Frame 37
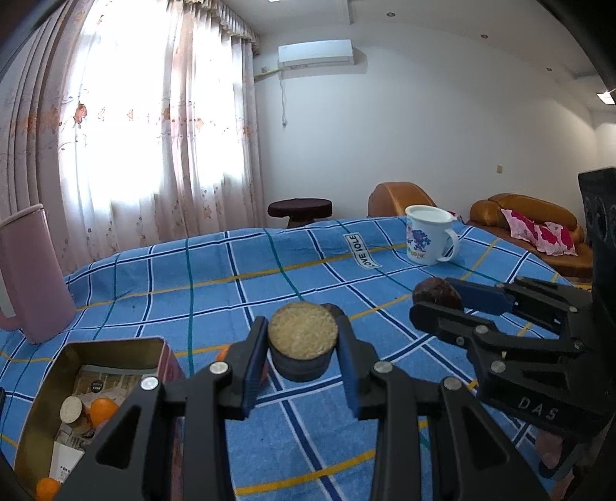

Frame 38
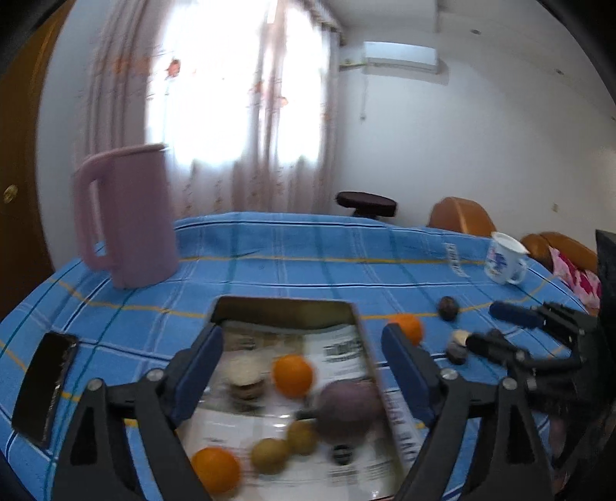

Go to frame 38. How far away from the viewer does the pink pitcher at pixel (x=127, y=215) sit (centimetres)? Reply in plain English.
The distance between the lens and the pink pitcher at pixel (x=127, y=215) is 26 cm.

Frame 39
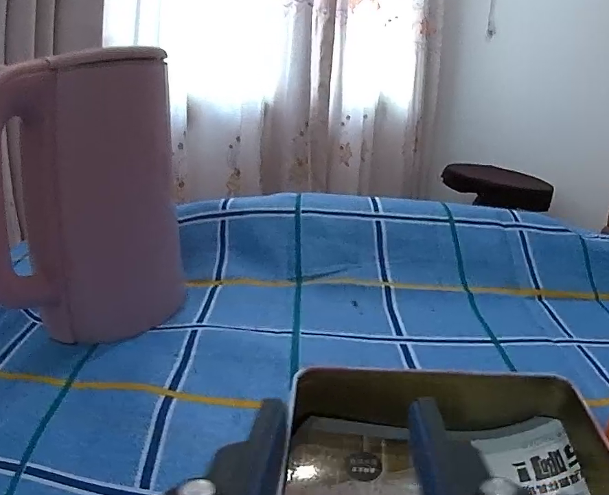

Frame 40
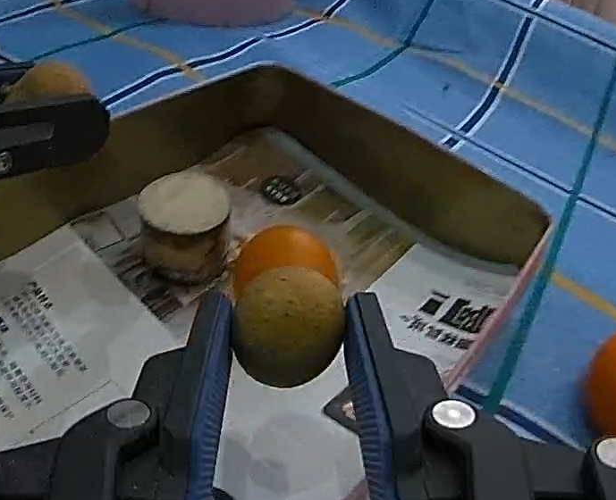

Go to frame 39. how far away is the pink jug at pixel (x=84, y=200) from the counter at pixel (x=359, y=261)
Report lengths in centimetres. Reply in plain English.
The pink jug at pixel (x=84, y=200) lies at a distance from the counter at pixel (x=359, y=261) of about 24 cm.

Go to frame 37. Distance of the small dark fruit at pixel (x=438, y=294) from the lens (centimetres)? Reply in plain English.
The small dark fruit at pixel (x=438, y=294) lies at roughly 12 cm from the camera.

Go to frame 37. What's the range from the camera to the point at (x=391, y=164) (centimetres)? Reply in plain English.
The depth of the point at (x=391, y=164) is 220 cm.

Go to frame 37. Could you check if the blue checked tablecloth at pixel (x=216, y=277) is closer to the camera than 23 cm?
no

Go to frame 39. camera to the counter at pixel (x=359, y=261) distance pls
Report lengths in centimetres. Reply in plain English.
The counter at pixel (x=359, y=261) is at a depth of 39 cm.

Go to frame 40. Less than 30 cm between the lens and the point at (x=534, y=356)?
yes

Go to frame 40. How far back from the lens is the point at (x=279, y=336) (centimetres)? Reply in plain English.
Along the camera's viewing axis, the point at (x=279, y=336) is 11 cm out.

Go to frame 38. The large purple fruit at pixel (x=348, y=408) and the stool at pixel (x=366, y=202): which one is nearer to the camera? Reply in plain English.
Of the large purple fruit at pixel (x=348, y=408) and the stool at pixel (x=366, y=202), the camera is closer to the large purple fruit.

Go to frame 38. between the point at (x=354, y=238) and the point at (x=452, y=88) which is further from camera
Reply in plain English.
Of the point at (x=354, y=238) and the point at (x=452, y=88), the more distant from the viewpoint is the point at (x=452, y=88).

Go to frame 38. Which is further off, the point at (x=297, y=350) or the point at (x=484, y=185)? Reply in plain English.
Of the point at (x=297, y=350) and the point at (x=484, y=185), the more distant from the viewpoint is the point at (x=484, y=185).

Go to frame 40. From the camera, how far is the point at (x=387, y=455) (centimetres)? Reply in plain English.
The depth at the point at (x=387, y=455) is 8 cm.

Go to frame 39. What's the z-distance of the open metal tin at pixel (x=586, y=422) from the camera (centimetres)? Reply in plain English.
From where the picture was taken, the open metal tin at pixel (x=586, y=422) is about 16 cm away.

